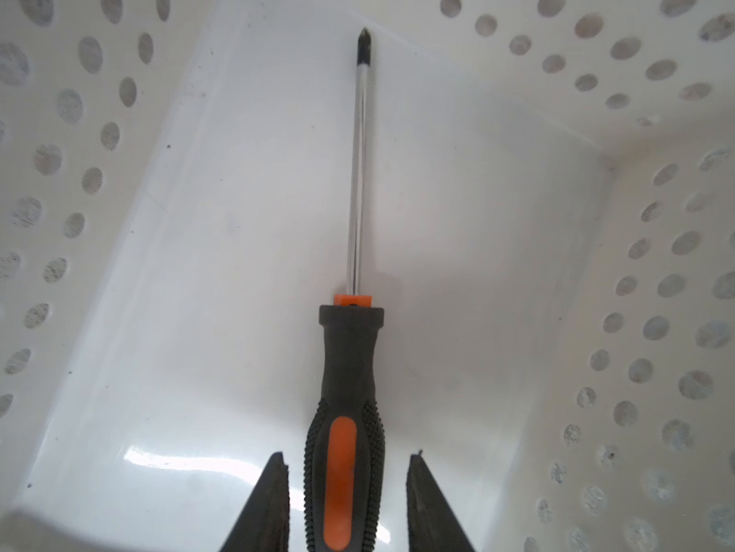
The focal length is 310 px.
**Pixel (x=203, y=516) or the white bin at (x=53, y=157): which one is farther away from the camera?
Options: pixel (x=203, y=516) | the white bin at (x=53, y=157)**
pixel (x=203, y=516)

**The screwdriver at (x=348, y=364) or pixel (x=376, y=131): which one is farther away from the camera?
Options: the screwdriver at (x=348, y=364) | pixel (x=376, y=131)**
pixel (x=376, y=131)

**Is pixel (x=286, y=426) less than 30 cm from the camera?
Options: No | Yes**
Yes

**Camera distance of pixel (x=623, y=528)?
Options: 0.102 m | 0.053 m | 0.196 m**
0.102 m

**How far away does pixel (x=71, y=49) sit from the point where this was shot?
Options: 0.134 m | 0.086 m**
0.086 m

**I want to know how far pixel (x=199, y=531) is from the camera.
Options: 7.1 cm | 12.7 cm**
12.7 cm

